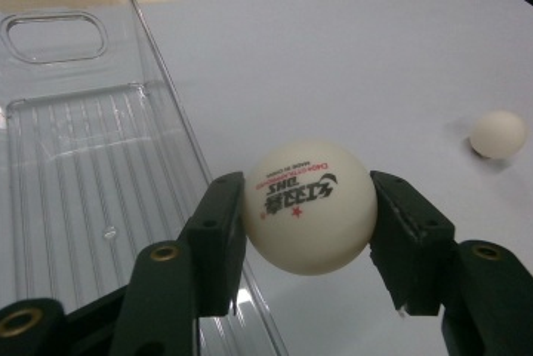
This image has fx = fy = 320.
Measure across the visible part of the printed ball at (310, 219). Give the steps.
Actual size ≈ 3.4 cm
Edges: (310, 141), (310, 275)
Apparent size = 275 − 141 = 134 px
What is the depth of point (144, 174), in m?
0.211
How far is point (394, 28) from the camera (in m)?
0.379
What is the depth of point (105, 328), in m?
0.062
